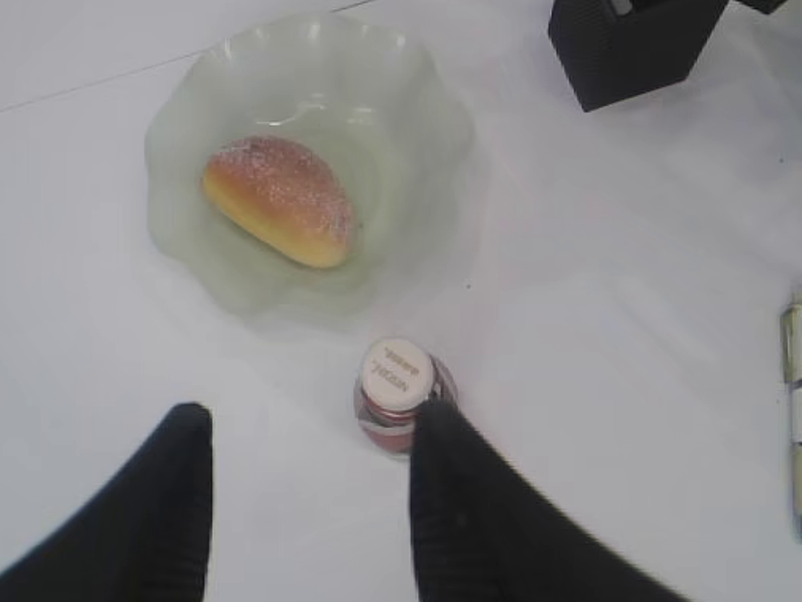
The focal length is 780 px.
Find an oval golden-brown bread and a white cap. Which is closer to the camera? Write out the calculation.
Oval golden-brown bread: pixel (268, 182), depth: about 49.3 cm
White cap: pixel (398, 374), depth: about 34.0 cm
Compare the depths: 34.0 < 49.3
Answer: white cap
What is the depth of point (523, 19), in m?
0.573
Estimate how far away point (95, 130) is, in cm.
61.0
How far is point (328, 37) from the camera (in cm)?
54.3
